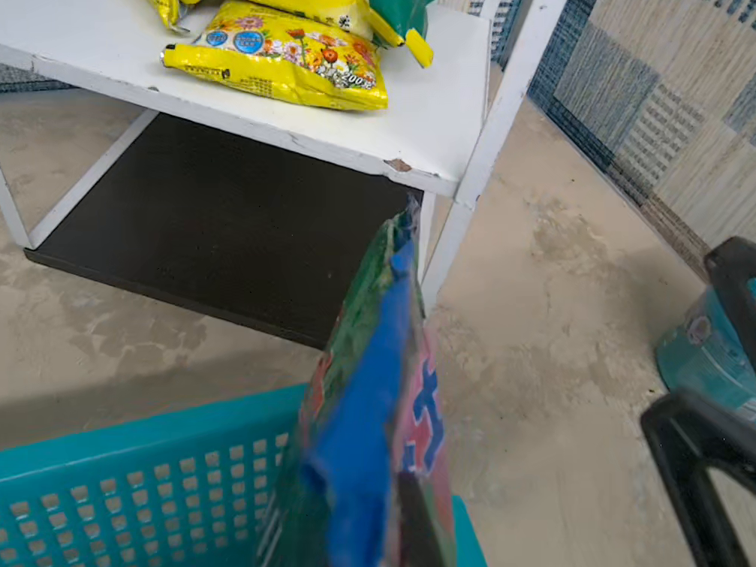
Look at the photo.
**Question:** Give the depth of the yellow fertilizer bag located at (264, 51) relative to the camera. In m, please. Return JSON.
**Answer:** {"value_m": 0.247}

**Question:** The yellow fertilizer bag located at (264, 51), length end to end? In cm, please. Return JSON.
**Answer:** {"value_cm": 9.1}

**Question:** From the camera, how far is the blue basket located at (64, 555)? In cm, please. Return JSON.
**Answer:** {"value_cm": 22.0}

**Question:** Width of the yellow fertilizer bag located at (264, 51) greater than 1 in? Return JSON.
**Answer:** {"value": true}

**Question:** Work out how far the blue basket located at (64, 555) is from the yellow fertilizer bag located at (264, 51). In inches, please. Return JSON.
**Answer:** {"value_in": 9.1}

